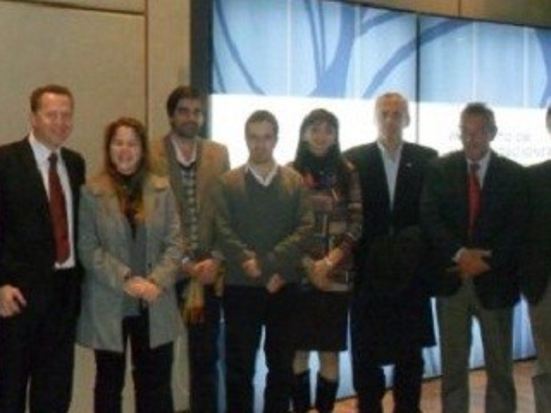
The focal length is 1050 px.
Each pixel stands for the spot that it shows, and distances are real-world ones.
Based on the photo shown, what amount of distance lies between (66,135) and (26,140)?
0.16 metres

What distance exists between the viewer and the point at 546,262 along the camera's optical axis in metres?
4.81

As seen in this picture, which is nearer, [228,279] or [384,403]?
[228,279]

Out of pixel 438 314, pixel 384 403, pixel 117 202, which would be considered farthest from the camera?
pixel 384 403

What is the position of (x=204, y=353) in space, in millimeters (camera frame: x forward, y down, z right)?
(4778, 671, -326)

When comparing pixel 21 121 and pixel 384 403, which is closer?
pixel 21 121

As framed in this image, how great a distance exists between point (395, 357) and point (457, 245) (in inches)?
23.8

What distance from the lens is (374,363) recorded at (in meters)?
5.02

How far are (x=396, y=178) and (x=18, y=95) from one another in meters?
1.86

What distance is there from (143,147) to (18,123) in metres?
0.98

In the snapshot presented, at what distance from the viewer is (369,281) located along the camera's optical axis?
199 inches

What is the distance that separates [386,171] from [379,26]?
178cm

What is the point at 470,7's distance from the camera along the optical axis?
7186mm

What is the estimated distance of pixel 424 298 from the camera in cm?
507

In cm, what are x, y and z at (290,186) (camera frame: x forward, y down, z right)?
(472, -9, 6)

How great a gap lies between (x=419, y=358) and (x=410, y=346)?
0.11 m

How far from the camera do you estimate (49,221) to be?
4094mm

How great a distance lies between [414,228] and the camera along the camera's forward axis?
16.5ft

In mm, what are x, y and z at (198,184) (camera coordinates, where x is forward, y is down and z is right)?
(4753, -98, -347)

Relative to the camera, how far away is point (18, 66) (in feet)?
16.2

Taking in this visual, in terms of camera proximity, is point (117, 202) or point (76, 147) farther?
point (76, 147)

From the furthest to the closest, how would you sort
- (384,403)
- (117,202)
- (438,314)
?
(384,403)
(438,314)
(117,202)

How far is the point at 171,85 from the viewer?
554cm
